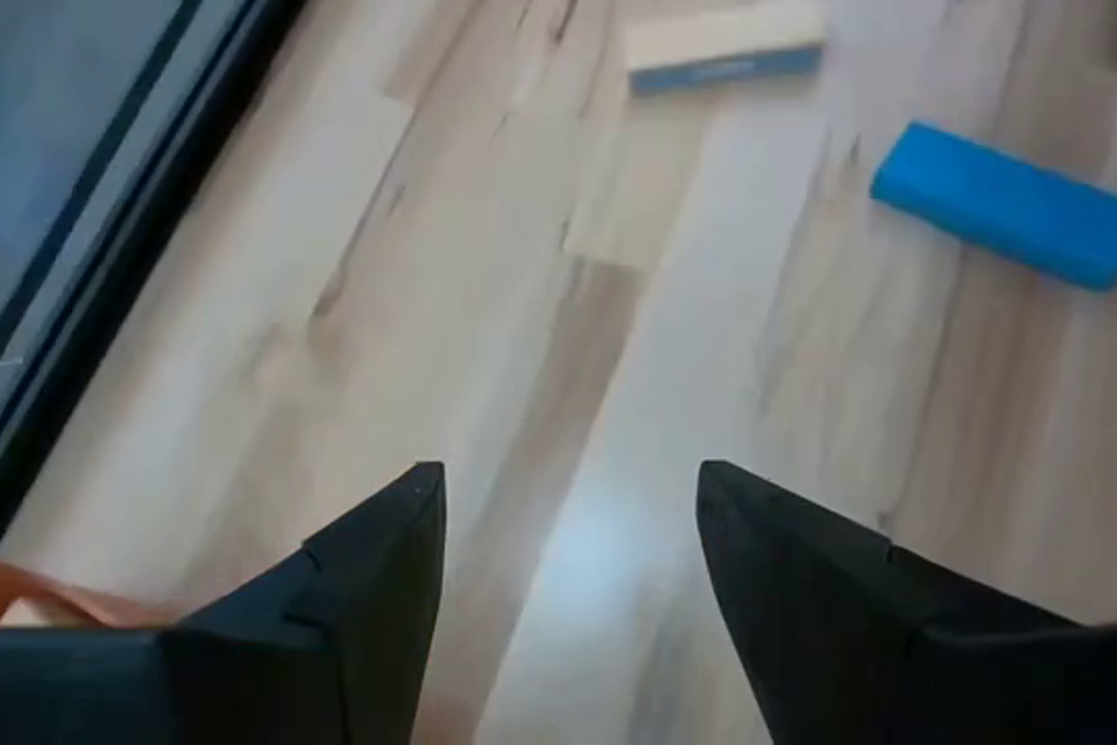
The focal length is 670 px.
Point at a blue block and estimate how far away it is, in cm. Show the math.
Position in the image: (1010, 199)
Edge pixels: (993, 252), (1027, 163)
Size in the image = sqrt((1027 - 993)^2 + (252 - 163)^2) = 95 px
Actual size: about 3.0 cm
Distance from the camera = focal length * actual size / size in the image = 670 * 3.0 / 95 = 21.2 cm
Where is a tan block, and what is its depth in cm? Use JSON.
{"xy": [725, 48], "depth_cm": 26.4}
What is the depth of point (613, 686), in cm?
21.0
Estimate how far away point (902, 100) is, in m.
0.248
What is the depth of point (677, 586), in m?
0.215
